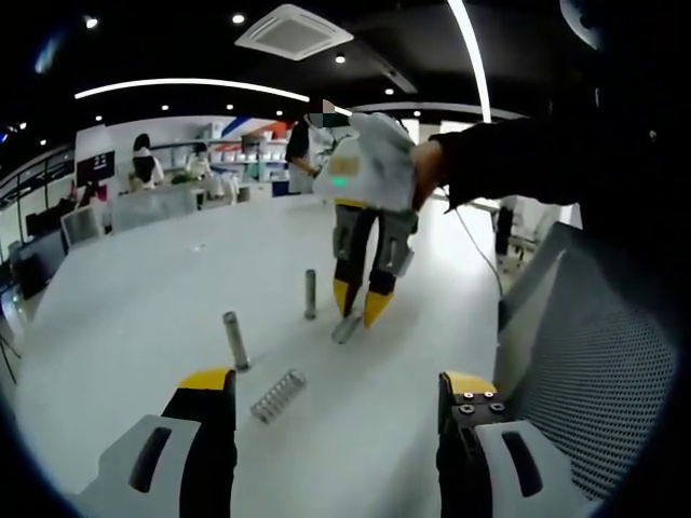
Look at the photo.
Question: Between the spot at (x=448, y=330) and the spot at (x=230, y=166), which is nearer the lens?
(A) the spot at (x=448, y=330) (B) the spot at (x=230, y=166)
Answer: (A) the spot at (x=448, y=330)

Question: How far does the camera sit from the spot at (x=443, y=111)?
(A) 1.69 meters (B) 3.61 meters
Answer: (B) 3.61 meters

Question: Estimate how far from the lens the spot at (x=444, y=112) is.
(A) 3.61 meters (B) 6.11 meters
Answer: (A) 3.61 meters

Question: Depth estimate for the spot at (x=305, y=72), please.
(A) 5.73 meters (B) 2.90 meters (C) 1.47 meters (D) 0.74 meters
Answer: (B) 2.90 meters

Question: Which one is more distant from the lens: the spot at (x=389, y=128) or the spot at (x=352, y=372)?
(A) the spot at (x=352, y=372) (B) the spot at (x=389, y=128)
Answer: (A) the spot at (x=352, y=372)

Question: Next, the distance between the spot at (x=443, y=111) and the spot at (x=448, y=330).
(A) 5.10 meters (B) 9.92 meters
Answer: (A) 5.10 meters

